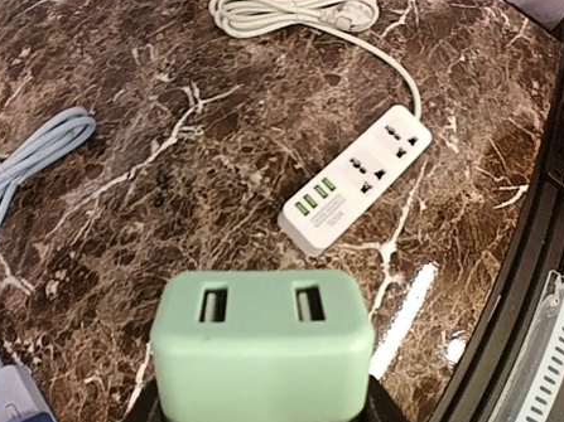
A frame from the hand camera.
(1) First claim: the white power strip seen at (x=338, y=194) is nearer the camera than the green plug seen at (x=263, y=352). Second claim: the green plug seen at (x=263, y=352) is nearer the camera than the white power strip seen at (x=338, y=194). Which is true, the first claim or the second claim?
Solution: The second claim.
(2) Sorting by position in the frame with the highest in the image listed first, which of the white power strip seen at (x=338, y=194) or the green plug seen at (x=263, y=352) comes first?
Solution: The white power strip.
